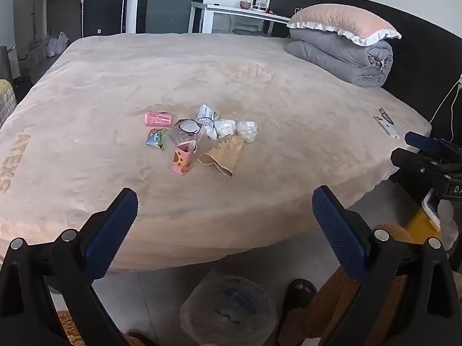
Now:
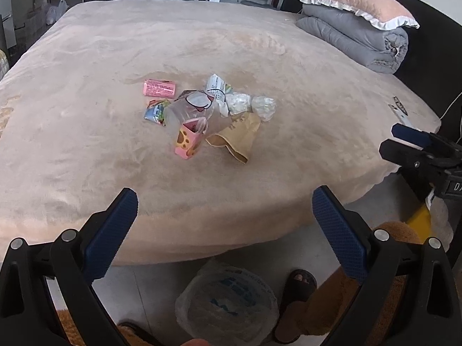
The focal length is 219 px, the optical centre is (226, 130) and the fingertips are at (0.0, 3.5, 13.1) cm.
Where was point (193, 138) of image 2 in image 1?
[186, 157]
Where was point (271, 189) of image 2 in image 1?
[254, 197]
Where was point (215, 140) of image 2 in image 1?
[206, 159]
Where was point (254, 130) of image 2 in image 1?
[238, 150]
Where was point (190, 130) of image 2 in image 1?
[183, 151]
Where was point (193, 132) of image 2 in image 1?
[185, 152]
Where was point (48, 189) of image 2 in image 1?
[69, 200]
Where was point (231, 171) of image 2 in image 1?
[219, 184]
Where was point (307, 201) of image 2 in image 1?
[287, 206]
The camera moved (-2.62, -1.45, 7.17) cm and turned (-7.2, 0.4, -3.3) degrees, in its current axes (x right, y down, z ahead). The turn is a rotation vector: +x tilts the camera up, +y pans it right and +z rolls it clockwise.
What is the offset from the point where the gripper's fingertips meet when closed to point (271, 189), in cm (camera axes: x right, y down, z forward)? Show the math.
In image 1: (254, 197)
Lens distortion: too large to triangulate
Depth by eye ~ 31.1 cm
Right of the camera ~ 6.7 cm
Down from the camera ~ 8.8 cm
Offset = (right, down, depth) - fingertips = (6.7, 8.8, 31.1) - (0.0, 3.5, 13.1) = (6.7, 5.3, 18.0) cm
Is that point where the fingertips would close? no
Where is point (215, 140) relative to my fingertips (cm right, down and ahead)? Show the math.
In image 1: (206, 159)
Lens distortion: too large to triangulate
Depth by eye ~ 34.4 cm
Right of the camera = (x - centre x) * depth / focal length = (215 - 226) * 34.4 / 219 = -1.7 cm
Down from the camera = (y - centre y) * depth / focal length = (140 - 130) * 34.4 / 219 = 1.6 cm
Offset = (right, down, depth) - fingertips = (-1.7, 1.6, 34.4) - (0.0, 3.5, 13.1) = (-1.7, -1.9, 21.3) cm
Is that point where the fingertips would close? no
